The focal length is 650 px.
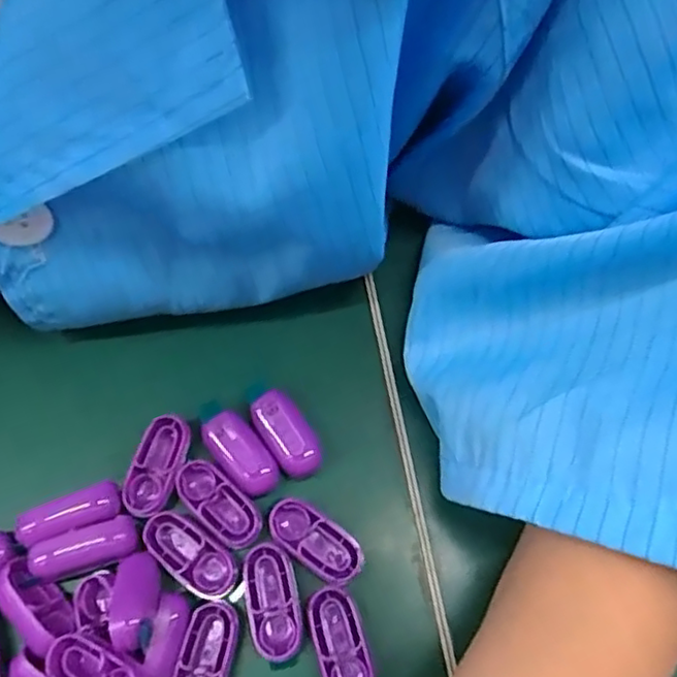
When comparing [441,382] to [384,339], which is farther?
[384,339]

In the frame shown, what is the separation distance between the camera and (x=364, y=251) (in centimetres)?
20.9

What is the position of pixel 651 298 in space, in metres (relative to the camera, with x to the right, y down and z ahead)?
(0.091, -0.012, 0.185)

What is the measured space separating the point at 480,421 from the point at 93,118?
0.432 feet

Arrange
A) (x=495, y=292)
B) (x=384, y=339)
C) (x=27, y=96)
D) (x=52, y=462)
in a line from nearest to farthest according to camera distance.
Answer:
(x=27, y=96) < (x=495, y=292) < (x=384, y=339) < (x=52, y=462)

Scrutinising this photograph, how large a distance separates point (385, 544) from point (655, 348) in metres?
0.116

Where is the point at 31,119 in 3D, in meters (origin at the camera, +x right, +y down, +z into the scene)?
(-0.076, -0.054, 0.160)

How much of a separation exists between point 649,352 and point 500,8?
3.92 inches

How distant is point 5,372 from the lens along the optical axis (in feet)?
0.907

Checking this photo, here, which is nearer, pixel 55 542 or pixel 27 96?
pixel 27 96

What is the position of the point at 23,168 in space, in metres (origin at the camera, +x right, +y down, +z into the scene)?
(-0.082, -0.044, 0.169)

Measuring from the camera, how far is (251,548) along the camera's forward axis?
0.213 metres

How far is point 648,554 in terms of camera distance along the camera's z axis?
149 mm

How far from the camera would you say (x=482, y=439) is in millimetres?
185

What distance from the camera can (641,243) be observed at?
180 mm

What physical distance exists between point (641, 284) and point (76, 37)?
16.3 centimetres

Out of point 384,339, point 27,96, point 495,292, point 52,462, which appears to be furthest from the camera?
point 52,462

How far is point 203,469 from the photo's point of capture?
0.224 meters

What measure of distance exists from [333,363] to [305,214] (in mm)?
90

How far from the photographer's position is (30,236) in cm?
20.4

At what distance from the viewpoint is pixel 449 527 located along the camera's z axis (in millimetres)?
221

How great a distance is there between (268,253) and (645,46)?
4.73 inches
